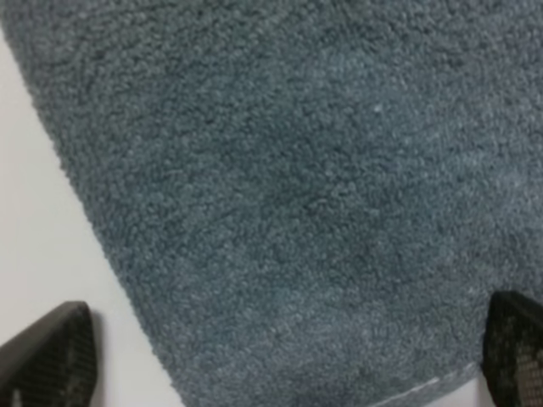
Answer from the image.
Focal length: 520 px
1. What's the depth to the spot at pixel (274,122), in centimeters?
Approx. 11.0 cm.
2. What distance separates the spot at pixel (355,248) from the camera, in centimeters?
Approx. 11.2 cm.
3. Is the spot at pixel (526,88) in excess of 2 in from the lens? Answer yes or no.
Yes.
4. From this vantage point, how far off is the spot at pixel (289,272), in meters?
Approx. 0.113 m.
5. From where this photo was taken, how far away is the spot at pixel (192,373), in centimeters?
Approx. 11.8 cm.
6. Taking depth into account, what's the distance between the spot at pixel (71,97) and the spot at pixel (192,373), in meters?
Approx. 0.066 m.
